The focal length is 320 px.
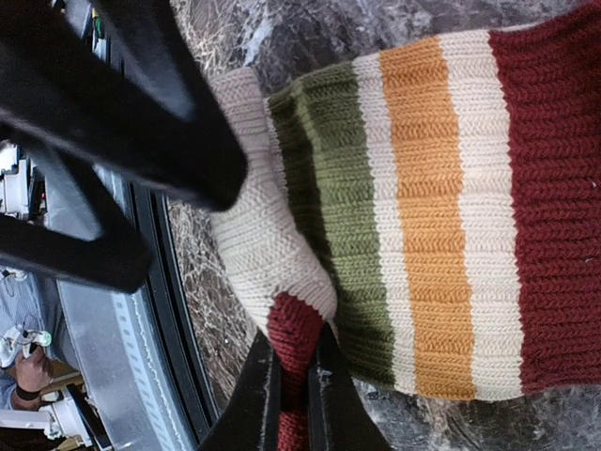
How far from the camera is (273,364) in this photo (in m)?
0.064

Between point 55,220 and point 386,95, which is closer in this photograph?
point 386,95

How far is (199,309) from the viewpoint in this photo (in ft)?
0.487

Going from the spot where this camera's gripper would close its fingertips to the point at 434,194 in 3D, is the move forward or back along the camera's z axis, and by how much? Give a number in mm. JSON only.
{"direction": "back", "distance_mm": 19}

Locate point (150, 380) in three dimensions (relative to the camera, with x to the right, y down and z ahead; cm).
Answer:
(-10.5, 11.5, 20.7)

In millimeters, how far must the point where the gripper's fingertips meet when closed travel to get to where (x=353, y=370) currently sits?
20

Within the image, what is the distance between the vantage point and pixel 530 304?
51 mm

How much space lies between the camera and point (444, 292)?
62 mm

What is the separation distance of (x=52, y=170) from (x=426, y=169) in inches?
3.58

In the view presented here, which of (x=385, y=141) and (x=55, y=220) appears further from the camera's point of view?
(x=55, y=220)

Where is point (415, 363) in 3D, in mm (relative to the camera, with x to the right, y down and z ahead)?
(30, 33, 69)

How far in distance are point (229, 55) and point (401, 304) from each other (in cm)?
10.8

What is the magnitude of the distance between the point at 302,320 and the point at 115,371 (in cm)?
30.5

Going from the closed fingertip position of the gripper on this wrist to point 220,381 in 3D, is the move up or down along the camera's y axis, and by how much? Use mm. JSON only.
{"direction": "down", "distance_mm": 49}

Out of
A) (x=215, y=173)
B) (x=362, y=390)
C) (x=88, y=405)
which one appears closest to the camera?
(x=215, y=173)

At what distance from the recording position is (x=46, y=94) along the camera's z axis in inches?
1.09

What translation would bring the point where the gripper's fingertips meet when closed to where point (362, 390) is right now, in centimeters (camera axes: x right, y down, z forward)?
(2.2, 2.3, 1.2)

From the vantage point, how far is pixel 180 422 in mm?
191

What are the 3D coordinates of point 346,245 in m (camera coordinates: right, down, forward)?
(0.013, 0.005, 0.077)

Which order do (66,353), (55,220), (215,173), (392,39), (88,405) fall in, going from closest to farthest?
(215,173), (392,39), (55,220), (88,405), (66,353)

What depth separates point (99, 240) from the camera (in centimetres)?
6.8

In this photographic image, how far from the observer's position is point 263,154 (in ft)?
0.248

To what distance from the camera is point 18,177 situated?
0.641 metres

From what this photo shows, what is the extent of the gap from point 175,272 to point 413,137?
0.136m

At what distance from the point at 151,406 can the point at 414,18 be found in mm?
293

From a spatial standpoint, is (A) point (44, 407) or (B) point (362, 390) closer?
(B) point (362, 390)
